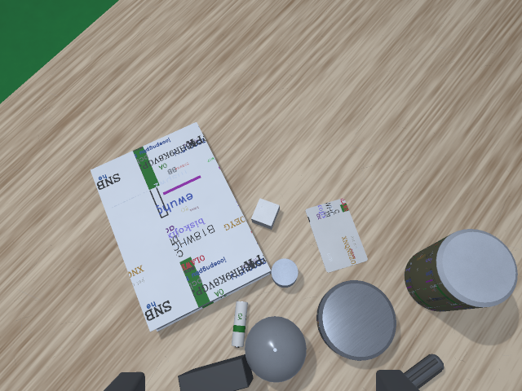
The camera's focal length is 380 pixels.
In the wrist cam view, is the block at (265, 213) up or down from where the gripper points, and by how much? Up by 1.4 inches.
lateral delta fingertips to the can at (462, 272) Right by 7.4 inches.
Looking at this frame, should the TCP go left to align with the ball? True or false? False.
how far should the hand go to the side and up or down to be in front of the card Right by 3.7 inches, up by 0.3 inches.
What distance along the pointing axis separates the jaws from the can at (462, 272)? 8.8 inches.
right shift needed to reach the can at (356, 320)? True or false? True.
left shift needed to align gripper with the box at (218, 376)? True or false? True.
